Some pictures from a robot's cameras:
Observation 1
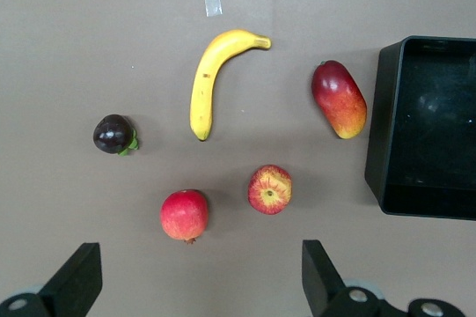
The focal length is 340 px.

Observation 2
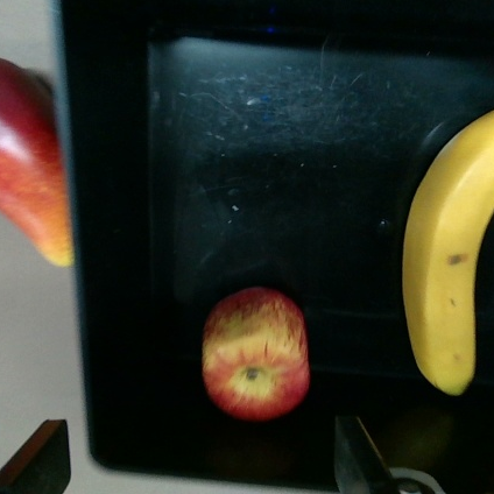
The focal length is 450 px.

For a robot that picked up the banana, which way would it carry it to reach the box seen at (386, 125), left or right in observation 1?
Right
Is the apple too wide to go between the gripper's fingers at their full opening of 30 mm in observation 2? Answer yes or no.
Yes
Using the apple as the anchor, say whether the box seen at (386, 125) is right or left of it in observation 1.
Right
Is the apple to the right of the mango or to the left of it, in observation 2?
Right
